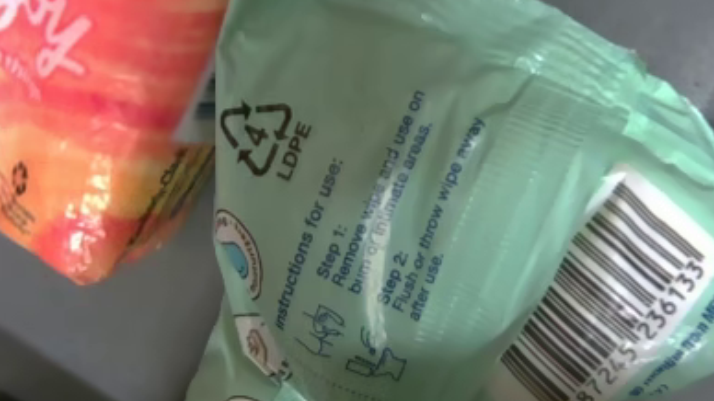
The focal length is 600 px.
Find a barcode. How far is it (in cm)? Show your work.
Location: (643, 258)
Edges: (560, 270), (661, 340)
Span in pixels = √((661 − 560)² + (340 − 270)²) = 123 px
True span ≈ 1.4 cm
Distance from the camera = focal length × true span ÷ span in pixels = 600 × 1.4 ÷ 123 = 6.8 cm
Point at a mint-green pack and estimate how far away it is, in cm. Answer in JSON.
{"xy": [508, 256], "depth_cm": 6.7}
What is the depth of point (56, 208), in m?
0.083
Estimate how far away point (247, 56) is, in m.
0.073
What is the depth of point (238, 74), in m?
0.074
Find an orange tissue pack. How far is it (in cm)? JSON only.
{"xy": [13, 43], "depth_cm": 7.6}
